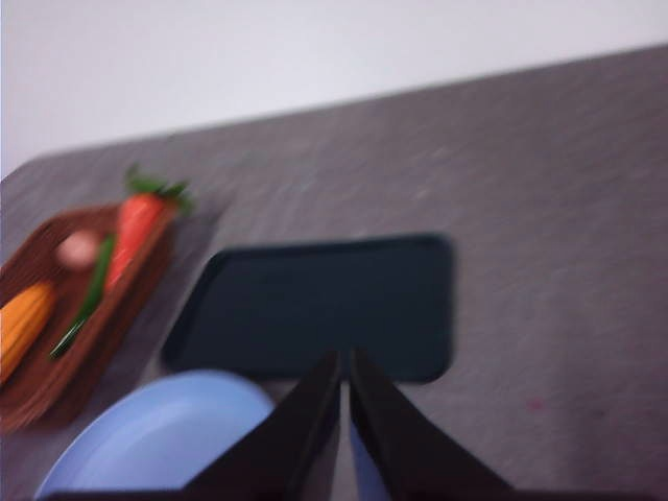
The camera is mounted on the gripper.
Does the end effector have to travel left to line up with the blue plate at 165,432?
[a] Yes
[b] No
a
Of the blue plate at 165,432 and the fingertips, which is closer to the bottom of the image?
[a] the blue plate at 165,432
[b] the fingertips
a
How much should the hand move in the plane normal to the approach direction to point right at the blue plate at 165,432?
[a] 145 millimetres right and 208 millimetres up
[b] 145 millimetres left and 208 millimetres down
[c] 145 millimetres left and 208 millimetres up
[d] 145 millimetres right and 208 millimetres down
b
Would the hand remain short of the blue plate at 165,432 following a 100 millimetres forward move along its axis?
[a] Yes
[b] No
a
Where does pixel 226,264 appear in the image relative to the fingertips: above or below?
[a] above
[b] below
a
